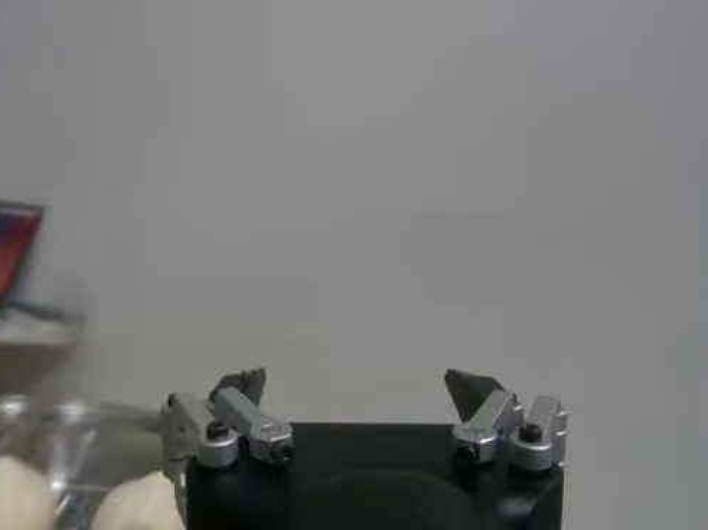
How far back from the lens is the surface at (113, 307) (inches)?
Roughly 32.2 in.
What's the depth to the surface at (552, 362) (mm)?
Roughly 518 mm.
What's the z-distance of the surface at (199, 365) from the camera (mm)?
Roughly 761 mm.
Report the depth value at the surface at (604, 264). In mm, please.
Roughly 511 mm.
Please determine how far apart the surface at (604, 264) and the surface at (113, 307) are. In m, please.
Roughly 0.755 m.
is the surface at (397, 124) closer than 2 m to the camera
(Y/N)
Y.
